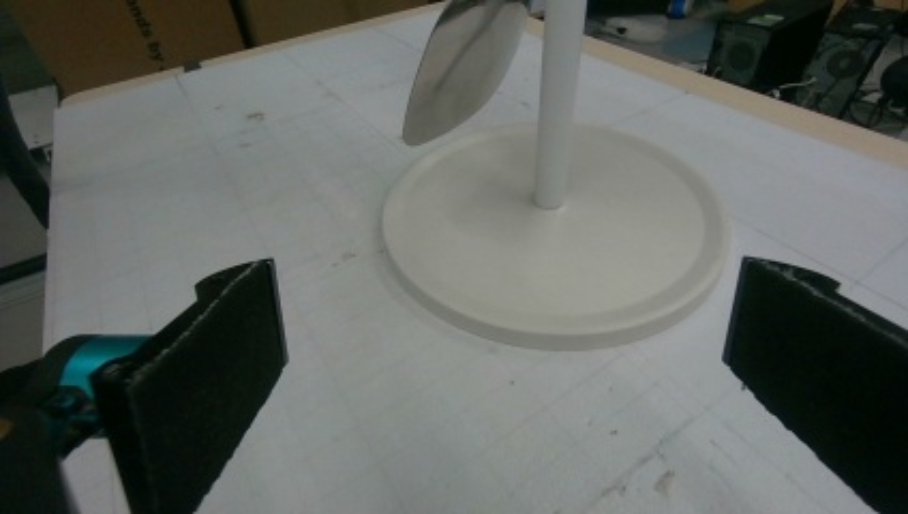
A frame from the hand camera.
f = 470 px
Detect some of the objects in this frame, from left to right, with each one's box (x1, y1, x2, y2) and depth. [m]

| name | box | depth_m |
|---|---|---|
| cardboard box | [6, 0, 244, 96] | 1.724 |
| white round-base stand | [383, 0, 728, 349] | 0.267 |
| metal spoon | [403, 0, 529, 146] | 0.220 |

